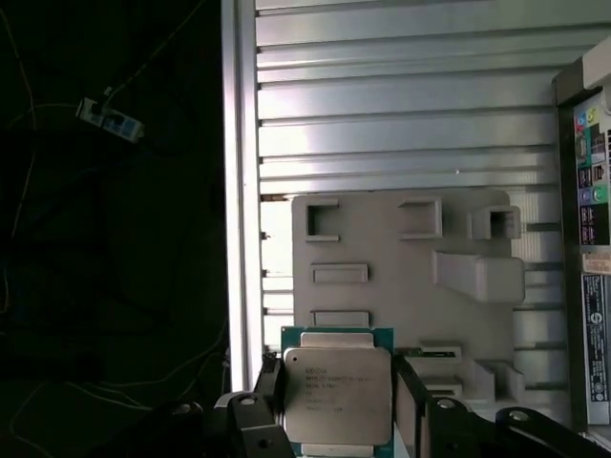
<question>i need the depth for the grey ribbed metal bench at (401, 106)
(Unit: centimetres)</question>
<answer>38.9 centimetres</answer>
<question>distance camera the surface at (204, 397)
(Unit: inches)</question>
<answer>48.8 inches</answer>
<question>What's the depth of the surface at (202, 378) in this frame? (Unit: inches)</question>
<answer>48.8 inches</answer>
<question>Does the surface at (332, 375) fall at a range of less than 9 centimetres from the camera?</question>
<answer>Nope</answer>
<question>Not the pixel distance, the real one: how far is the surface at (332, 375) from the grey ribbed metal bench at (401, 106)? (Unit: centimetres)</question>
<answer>32.2 centimetres</answer>
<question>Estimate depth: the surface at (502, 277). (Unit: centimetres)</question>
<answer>23.8 centimetres</answer>
